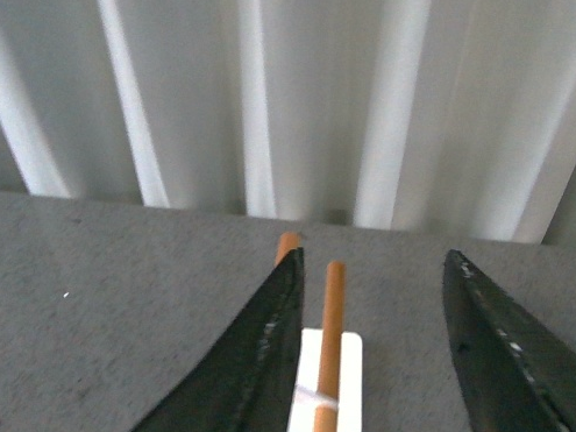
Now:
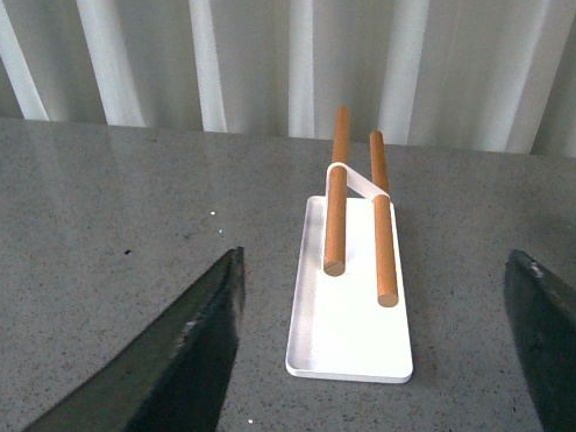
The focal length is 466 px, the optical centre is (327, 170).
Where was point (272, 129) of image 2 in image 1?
[228, 202]
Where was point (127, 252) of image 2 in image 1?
out of view
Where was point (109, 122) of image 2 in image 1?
[30, 191]
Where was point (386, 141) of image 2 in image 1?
[366, 225]
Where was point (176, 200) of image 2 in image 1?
[82, 326]
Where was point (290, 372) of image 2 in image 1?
out of view
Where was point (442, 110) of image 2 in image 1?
[435, 192]
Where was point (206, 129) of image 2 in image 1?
[146, 203]
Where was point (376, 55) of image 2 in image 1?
[351, 127]
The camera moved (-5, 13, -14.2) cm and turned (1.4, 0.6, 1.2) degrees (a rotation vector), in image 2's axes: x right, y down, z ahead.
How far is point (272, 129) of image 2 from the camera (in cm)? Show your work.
Same point in image 1: (228, 202)
Lens distortion: small
Without the rotation = (228, 202) rotated by (-1.4, -0.6, -1.2) degrees = (223, 216)
Shift in y = 216 - 129 = 87 px
Pixels from centre = 216 - 170 = 46 px
Depth = (focal length × move down - pixels from centre × move ahead) / shift = (466 × 13 - 46 × (-14.2)) / 87 = (6058 - (-653.2)) / 87 = 6711.2 / 87 = 77.1 cm
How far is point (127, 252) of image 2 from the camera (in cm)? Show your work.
Same point in image 1: out of view, so can't triangulate
Estimated depth ≈ 50.2 cm
